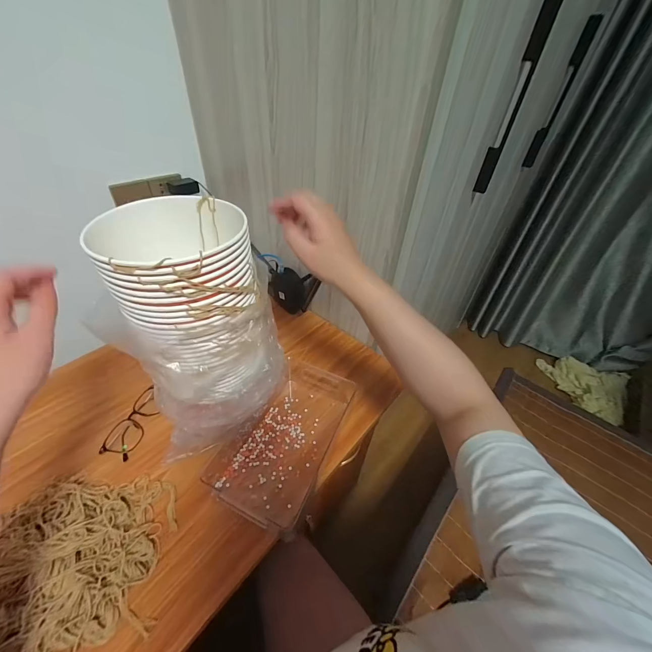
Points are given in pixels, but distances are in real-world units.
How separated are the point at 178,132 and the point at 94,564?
2.754 ft

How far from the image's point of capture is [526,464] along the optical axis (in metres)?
0.297

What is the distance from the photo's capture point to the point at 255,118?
60.7cm

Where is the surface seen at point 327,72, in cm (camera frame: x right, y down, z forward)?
(0.2, -39.6, 46.6)

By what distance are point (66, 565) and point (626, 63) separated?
188.3 cm

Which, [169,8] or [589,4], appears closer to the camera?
[169,8]

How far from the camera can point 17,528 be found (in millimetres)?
398

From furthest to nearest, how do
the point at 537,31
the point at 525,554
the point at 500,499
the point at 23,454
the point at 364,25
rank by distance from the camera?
the point at 537,31 > the point at 23,454 > the point at 364,25 > the point at 500,499 > the point at 525,554

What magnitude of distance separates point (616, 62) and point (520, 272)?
830 mm

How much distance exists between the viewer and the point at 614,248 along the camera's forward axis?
1265mm

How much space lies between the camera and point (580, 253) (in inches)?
54.85

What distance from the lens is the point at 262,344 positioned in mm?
438

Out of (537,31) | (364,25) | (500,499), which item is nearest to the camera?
(500,499)

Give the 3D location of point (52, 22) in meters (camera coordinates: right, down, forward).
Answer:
(-0.456, -0.505, 0.497)

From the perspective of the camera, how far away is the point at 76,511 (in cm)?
41.2

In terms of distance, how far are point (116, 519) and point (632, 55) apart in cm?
183.6

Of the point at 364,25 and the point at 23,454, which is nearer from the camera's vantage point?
the point at 364,25

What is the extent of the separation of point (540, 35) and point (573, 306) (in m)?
1.320

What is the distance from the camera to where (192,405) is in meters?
0.425

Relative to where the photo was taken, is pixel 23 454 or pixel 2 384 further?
pixel 23 454

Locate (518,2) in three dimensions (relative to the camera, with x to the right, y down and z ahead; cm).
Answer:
(31.1, -52.1, 48.1)

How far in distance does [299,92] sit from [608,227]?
147.7 centimetres

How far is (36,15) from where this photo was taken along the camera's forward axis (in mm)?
482
